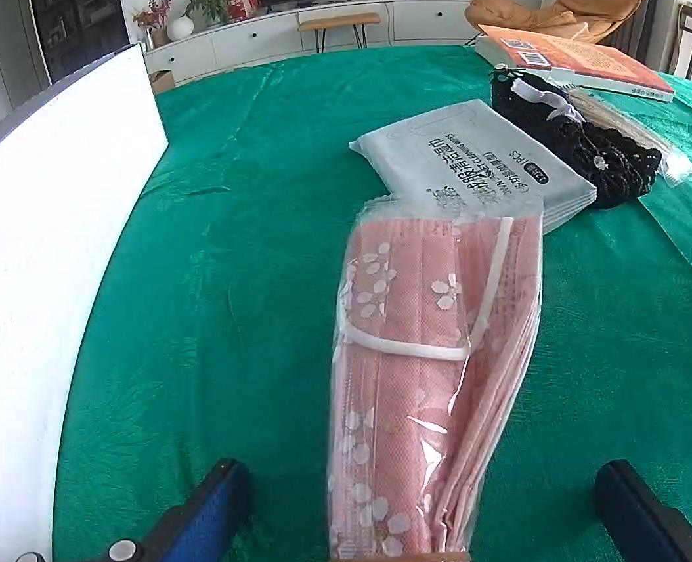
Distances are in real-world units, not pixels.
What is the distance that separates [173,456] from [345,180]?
6.31 inches

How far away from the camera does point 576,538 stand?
0.080 m

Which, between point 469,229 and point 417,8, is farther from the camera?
point 417,8

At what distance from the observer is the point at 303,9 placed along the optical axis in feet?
7.194

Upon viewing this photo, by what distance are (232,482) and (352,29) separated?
107.34 inches

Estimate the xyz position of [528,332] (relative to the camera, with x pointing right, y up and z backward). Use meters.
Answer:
(0.048, -0.013, -0.099)

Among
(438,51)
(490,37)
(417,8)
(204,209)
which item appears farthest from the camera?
(417,8)

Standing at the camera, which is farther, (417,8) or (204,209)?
(417,8)

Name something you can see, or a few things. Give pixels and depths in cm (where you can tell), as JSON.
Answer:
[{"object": "black beaded pouch", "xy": [587, 146], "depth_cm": 17.0}, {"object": "rubber band", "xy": [400, 561]}]

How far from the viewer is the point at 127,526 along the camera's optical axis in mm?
103

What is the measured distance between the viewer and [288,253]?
0.181 metres

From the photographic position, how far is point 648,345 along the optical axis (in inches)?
4.68

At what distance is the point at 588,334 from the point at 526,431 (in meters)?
0.048

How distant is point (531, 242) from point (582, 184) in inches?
2.33

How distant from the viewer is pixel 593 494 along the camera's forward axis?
8.7 centimetres

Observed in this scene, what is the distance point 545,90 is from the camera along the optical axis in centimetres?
20.0

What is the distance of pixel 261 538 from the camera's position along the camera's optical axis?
0.316 ft

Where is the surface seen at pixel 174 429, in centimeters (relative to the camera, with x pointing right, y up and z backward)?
(-6.2, -4.8, -12.6)
